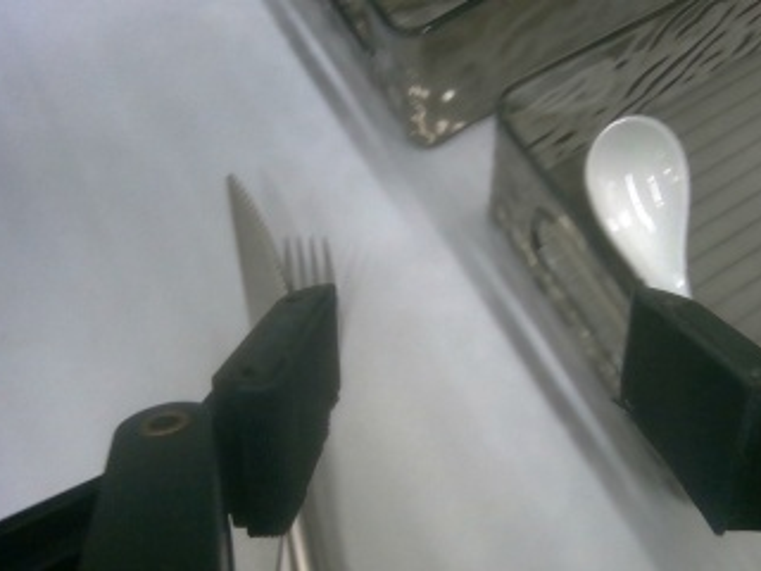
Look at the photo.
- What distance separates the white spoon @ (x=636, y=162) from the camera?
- Around 213 mm.
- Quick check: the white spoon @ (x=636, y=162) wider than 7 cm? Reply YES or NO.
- NO.
